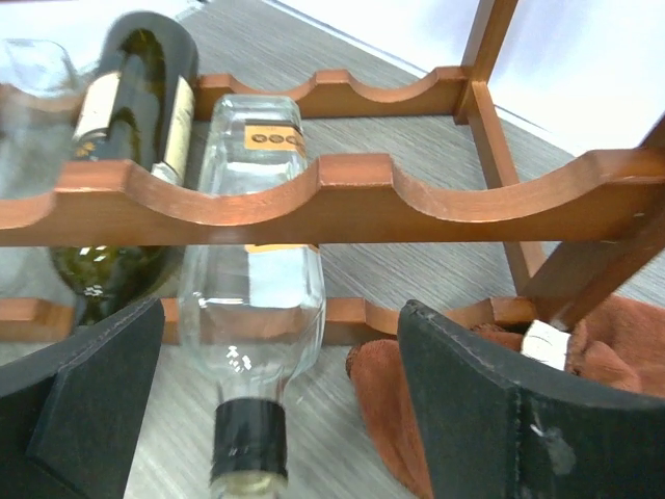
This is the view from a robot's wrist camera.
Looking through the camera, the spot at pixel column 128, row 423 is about 11 centimetres away.
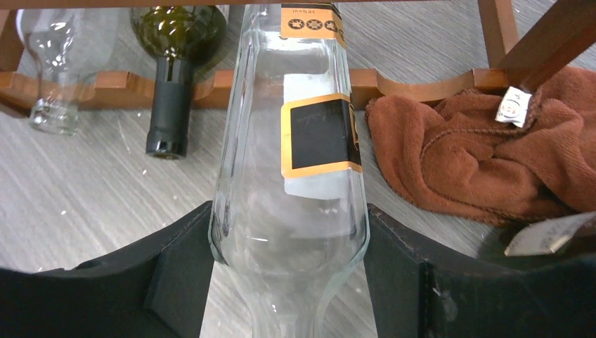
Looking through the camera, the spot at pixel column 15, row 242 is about 25 centimetres away.
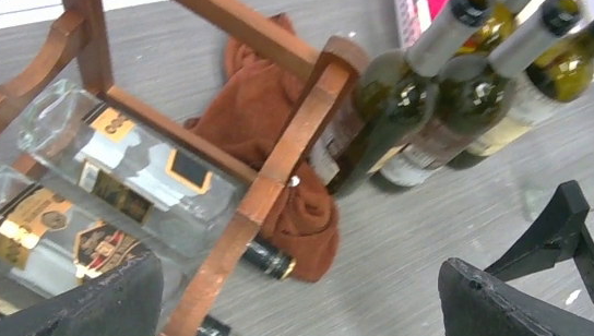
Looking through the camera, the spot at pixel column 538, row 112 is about 49 centimetres away.
